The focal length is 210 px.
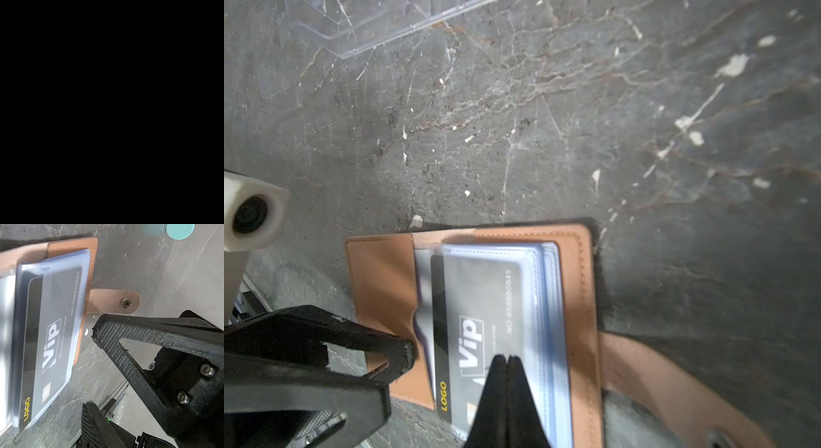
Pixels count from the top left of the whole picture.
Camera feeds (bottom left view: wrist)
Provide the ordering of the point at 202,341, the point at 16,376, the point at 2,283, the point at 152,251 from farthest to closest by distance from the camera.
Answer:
the point at 152,251 → the point at 202,341 → the point at 16,376 → the point at 2,283

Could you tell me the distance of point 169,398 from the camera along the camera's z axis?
0.158 m

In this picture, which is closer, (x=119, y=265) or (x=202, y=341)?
(x=202, y=341)

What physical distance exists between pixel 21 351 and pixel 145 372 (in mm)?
101

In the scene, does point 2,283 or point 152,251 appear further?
point 152,251

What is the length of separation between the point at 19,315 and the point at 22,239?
0.033 m

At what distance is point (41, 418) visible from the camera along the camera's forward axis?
0.178 metres

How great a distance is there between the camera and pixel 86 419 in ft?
0.320

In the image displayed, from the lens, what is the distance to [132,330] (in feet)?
0.454

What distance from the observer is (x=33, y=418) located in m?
0.131

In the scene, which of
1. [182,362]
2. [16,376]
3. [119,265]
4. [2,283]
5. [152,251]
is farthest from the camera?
[152,251]

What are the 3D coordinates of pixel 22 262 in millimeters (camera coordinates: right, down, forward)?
(-38, -30, 83)

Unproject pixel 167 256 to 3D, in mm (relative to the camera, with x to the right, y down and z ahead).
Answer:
(139, -198, 599)

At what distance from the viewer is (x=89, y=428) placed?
94 mm

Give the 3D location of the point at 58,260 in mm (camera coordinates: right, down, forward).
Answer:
(-27, -37, 102)

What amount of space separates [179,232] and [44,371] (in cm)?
40.1

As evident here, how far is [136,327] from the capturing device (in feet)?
0.454

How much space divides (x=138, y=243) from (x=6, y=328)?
9.17 inches

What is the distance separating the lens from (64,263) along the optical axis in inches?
4.20

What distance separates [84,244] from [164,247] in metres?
0.417

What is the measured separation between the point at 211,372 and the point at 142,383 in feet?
0.119

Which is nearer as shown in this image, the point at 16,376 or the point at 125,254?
the point at 16,376

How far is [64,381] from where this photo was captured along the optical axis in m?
0.162
